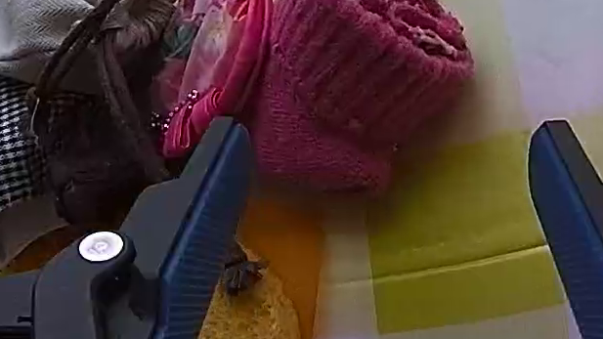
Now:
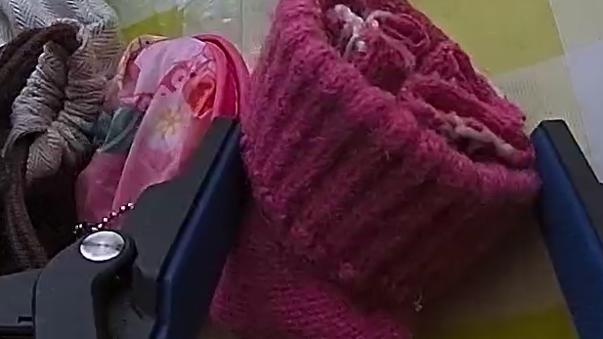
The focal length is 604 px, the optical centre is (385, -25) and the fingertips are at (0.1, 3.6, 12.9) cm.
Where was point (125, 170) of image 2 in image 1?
[186, 69]
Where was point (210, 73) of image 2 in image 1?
out of view
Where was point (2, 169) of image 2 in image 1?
[90, 56]
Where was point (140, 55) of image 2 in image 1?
out of view
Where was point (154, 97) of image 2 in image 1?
[206, 14]
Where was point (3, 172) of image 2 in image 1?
[90, 58]
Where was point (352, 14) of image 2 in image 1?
out of view
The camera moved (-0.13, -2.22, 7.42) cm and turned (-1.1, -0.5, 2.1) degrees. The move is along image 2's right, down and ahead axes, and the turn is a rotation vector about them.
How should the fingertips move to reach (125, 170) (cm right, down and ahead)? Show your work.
In image 1: (186, 69)
Lens distortion: too large to triangulate
Depth by eye ≈ 13.0 cm
Right of the camera ≈ -6.2 cm
Down from the camera ≈ 4.7 cm
From the fingertips = (right, down, depth) − fingertips = (-6.2, 4.7, 13.0) − (0.1, 3.6, 12.9) = (-6.3, 1.1, 0.1) cm
Would the fingertips close on that exact spot? no
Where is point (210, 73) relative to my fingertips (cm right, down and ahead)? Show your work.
In image 1: out of view, so can't triangulate
Depth by eye ≈ 13.4 cm
Right of the camera ≈ -4.0 cm
Down from the camera ≈ 2.3 cm
From the fingertips = (right, down, depth) − fingertips = (-4.0, 2.3, 13.4) − (0.1, 3.6, 12.9) = (-4.1, -1.3, 0.5) cm
Would the fingertips close on that exact spot? maybe
